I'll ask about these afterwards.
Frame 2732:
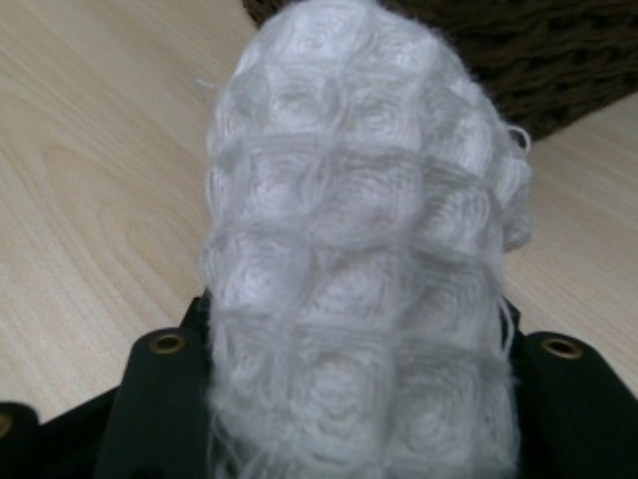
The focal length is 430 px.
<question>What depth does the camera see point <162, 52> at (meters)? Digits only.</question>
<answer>0.186</answer>
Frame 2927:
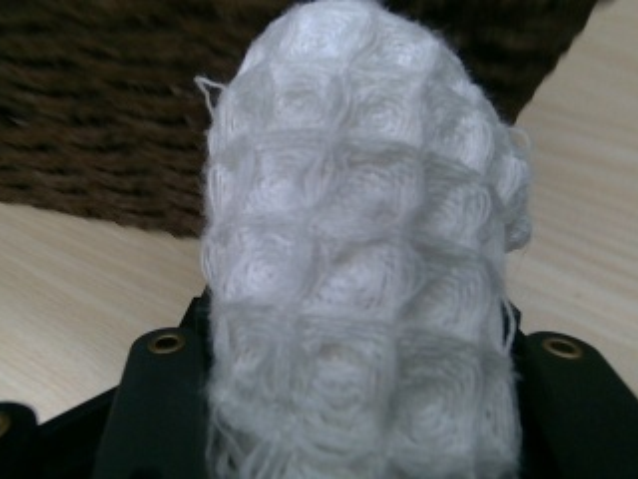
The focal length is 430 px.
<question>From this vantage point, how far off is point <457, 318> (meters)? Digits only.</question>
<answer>0.064</answer>
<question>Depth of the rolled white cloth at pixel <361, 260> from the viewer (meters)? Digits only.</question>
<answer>0.062</answer>
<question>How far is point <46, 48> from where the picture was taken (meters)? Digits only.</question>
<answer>0.091</answer>
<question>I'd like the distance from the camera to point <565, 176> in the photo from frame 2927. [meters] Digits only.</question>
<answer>0.196</answer>
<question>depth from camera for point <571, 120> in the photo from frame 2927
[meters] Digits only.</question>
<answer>0.210</answer>
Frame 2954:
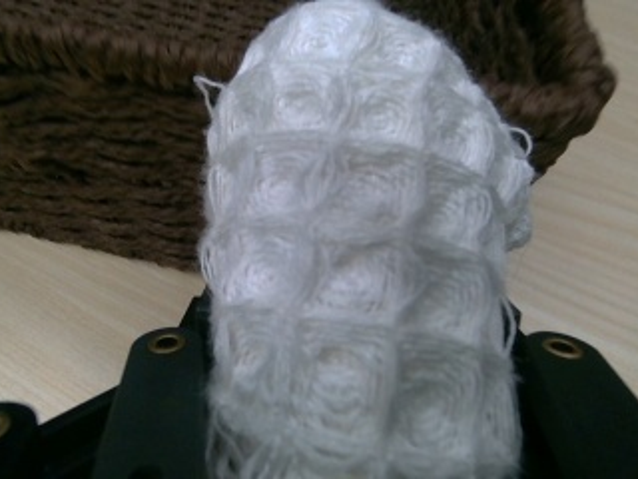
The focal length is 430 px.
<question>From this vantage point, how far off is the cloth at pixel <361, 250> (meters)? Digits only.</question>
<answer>0.063</answer>
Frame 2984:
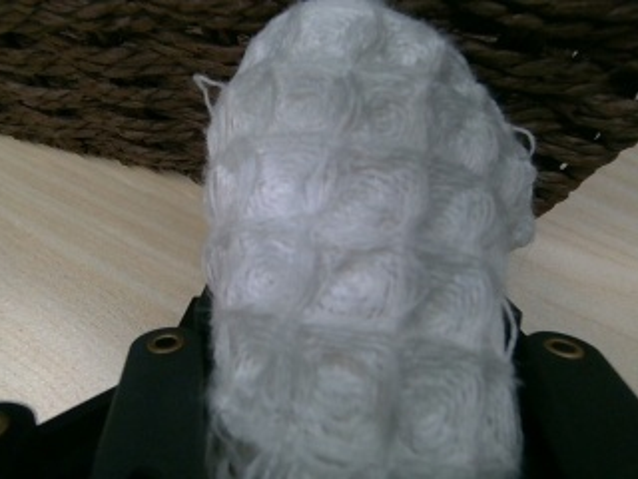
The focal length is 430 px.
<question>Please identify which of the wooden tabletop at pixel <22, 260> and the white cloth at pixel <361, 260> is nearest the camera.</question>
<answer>white cloth</answer>
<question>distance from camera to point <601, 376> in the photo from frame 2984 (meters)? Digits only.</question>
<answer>0.069</answer>
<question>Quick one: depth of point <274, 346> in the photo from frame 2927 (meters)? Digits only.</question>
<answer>0.062</answer>
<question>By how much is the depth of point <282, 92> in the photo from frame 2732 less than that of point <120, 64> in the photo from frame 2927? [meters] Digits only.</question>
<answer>0.024</answer>
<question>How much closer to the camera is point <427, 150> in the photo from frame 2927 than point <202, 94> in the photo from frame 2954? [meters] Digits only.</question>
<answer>0.030</answer>
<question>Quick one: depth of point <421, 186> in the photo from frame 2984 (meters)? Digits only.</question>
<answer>0.065</answer>
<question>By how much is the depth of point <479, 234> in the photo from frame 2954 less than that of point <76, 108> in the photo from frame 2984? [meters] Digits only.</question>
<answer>0.044</answer>
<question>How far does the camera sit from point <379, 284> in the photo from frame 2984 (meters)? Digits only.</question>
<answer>0.062</answer>
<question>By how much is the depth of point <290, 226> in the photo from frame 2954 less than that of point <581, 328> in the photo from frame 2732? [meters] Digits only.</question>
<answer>0.074</answer>
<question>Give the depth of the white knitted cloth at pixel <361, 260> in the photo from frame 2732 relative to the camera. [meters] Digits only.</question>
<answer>0.063</answer>
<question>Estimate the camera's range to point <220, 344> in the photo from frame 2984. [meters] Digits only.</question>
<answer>0.066</answer>
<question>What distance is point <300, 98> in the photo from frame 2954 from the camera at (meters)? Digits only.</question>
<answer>0.067</answer>
